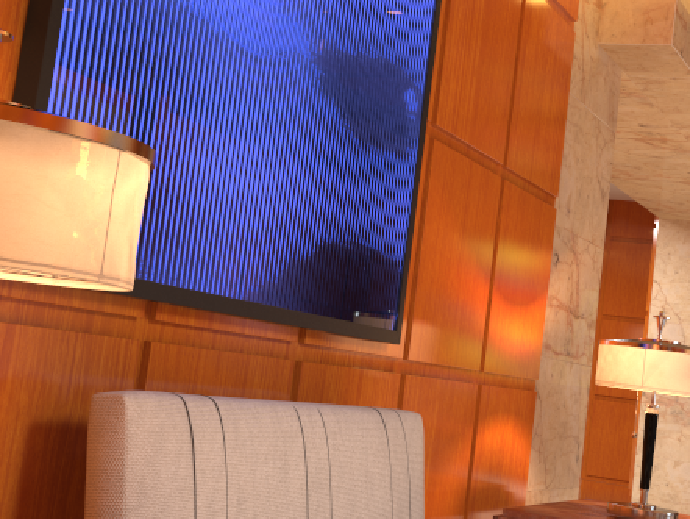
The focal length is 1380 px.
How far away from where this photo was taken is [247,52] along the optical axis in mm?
3362

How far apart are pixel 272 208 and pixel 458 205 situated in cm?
152

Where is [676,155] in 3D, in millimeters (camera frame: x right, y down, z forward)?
(2248, -707, 9397)

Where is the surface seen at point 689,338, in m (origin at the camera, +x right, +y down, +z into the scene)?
(3.06, 0.69, 12.42)

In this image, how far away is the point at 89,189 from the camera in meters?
1.54

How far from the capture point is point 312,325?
3.81m

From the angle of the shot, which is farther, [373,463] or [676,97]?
[676,97]

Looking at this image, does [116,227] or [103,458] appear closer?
[116,227]

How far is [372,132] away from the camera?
4087mm

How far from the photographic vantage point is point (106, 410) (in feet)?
8.86

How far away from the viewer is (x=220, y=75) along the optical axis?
3.26 metres

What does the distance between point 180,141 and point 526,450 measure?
3.26 m

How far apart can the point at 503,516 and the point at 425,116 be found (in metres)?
1.59

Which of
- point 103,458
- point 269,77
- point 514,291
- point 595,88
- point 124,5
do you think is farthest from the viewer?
point 595,88

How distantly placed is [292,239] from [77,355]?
90 centimetres

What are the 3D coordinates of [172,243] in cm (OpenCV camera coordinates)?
(-39, -4, 313)

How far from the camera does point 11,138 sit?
1.47 m

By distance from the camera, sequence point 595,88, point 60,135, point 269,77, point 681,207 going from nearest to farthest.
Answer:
point 60,135
point 269,77
point 595,88
point 681,207

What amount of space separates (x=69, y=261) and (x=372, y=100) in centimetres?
262

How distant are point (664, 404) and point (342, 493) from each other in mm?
9418

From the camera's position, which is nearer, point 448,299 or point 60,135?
point 60,135

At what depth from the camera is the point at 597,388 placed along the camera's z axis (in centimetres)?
1403

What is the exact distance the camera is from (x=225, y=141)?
10.8 feet
